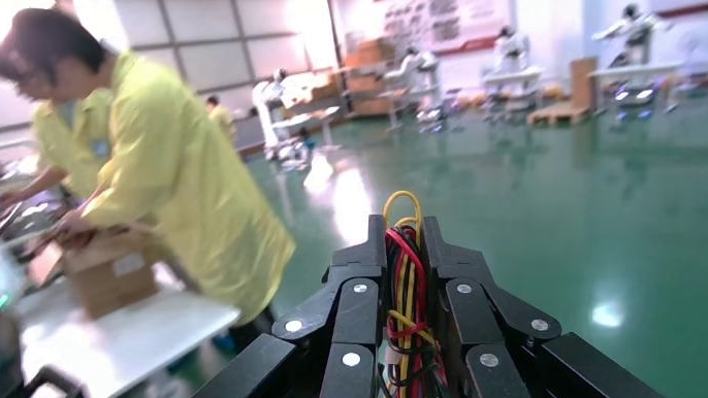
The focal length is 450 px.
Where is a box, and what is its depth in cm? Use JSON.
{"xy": [109, 273], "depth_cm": 159.9}
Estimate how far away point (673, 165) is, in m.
3.806
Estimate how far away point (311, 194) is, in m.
4.723
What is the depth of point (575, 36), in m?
6.439
